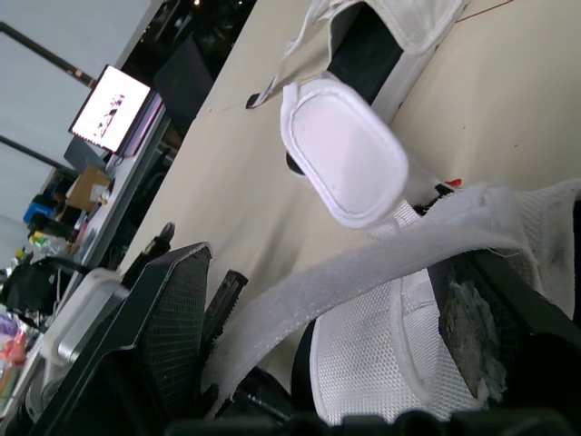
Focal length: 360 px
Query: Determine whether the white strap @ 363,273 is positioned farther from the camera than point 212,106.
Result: no
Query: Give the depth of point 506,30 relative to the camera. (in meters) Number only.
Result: 0.208
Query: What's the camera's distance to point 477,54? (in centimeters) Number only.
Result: 21.6
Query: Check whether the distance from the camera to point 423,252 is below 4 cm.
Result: no
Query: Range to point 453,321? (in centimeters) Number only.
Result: 7.9
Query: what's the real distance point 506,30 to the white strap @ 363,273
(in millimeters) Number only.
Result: 216
